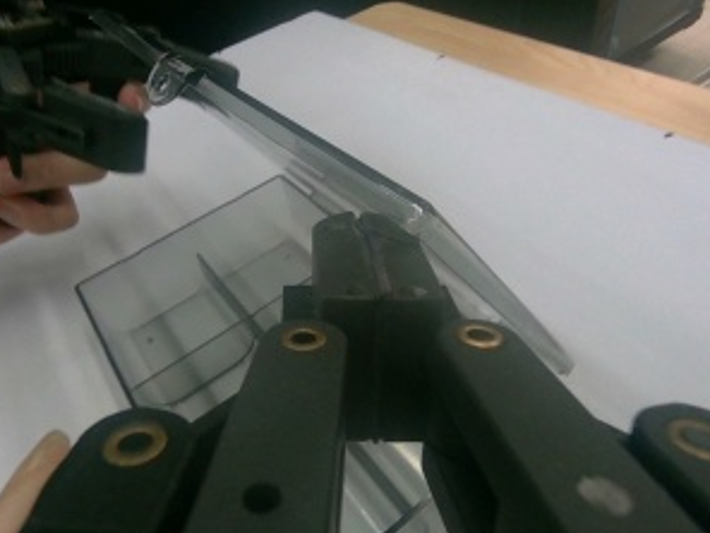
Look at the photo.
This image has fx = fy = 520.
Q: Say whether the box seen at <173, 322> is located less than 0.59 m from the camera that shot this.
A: yes
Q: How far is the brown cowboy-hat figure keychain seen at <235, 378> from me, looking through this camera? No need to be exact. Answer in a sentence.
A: I can't spot any brown cowboy-hat figure keychain.
